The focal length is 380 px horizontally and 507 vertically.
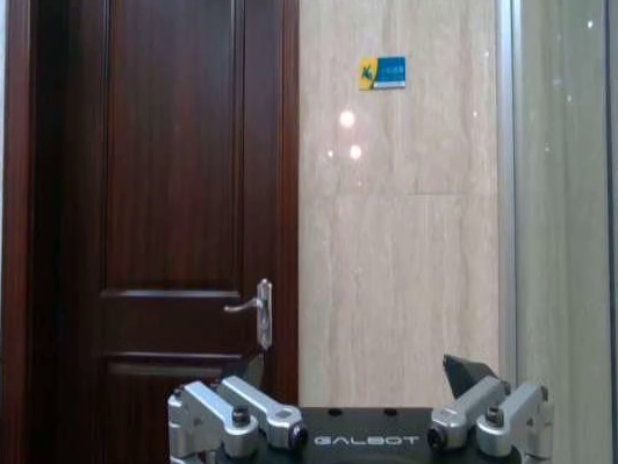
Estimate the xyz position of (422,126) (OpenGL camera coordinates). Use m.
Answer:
(0.302, 0.211, -0.978)

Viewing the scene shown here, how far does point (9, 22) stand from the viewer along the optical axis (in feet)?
3.736

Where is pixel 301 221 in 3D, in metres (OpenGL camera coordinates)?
(-0.019, 0.021, -1.007)

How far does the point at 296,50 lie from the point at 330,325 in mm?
557

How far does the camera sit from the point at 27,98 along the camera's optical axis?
1.119 m

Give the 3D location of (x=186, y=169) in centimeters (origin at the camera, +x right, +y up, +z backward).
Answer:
(-37.1, 14.3, -116.8)

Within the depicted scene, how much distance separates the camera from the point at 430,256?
95.3cm

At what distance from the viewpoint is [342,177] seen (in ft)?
3.278

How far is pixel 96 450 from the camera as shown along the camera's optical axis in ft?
3.772

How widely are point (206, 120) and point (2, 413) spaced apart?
2.702ft

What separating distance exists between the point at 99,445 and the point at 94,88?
2.699ft

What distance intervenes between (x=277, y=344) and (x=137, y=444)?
1.711 ft

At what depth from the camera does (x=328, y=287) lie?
98.5 cm

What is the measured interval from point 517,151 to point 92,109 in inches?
49.18

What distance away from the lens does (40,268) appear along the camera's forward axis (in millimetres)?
1131

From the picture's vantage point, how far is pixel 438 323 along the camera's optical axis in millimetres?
939

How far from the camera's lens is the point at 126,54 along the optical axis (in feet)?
4.004

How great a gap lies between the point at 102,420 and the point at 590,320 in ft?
4.144
